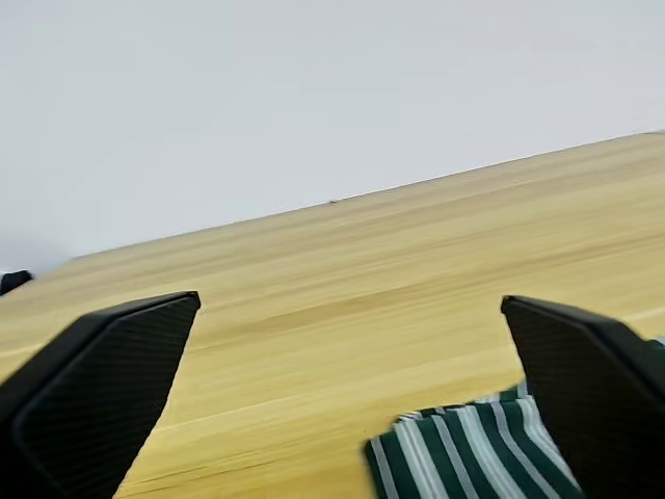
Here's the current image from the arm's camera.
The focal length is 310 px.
(1) Is it the point at <386, 387> or the point at <388, 478> that's farther from the camera?
Solution: the point at <386, 387>
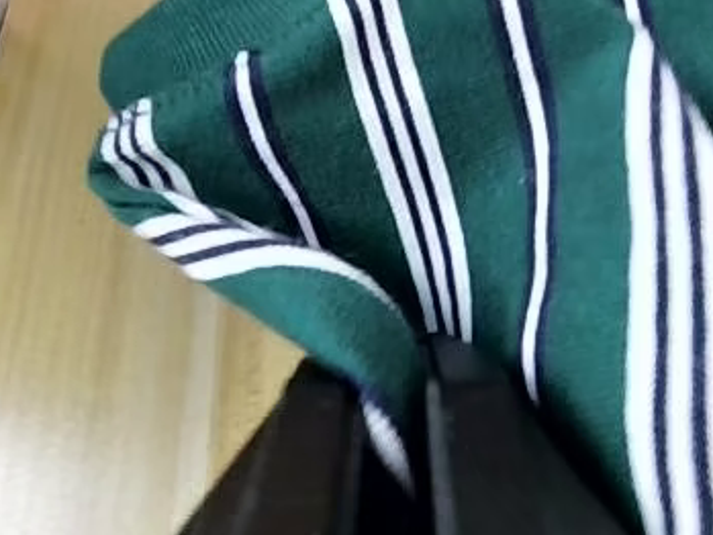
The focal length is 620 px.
(2) Is it the point at <166, 35> or the point at <370, 297> that's farther from the camera?
Solution: the point at <166, 35>
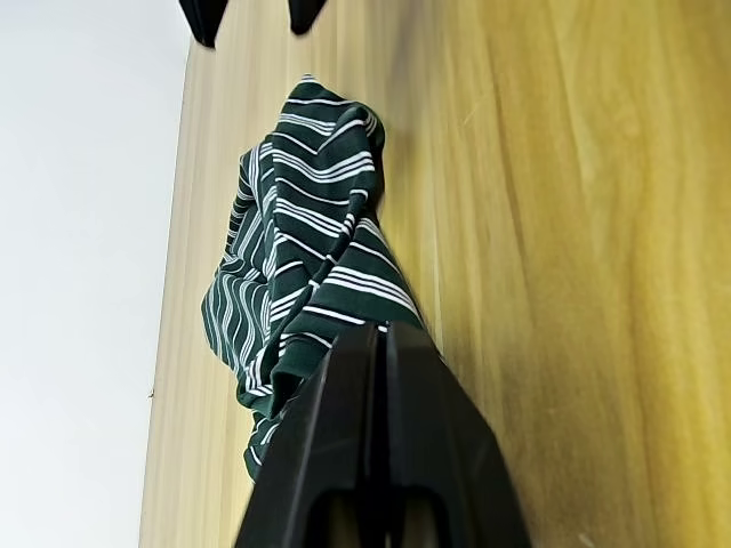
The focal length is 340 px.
(3) Is it the point at <233, 109> or the point at <206, 404> that's farther from the camera?
Solution: the point at <233, 109>
